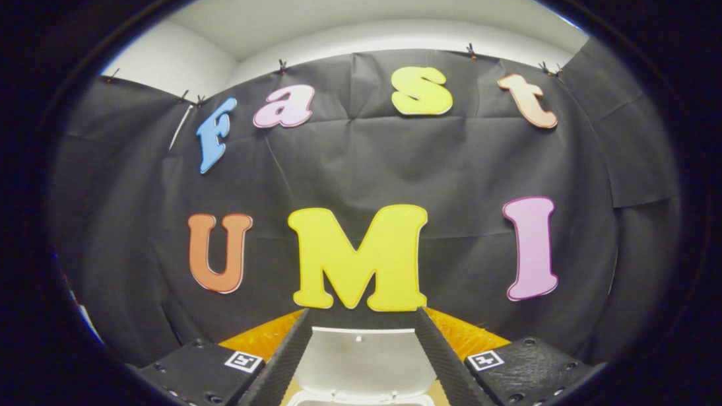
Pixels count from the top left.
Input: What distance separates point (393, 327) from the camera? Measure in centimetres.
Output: 44.0 cm
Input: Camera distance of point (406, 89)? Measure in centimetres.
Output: 57.7 cm
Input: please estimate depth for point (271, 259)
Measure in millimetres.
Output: 528 mm
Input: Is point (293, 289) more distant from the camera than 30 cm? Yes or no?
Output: Yes
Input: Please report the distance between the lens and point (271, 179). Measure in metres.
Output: 0.588 m
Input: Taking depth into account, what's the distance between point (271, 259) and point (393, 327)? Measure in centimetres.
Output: 38.7 cm
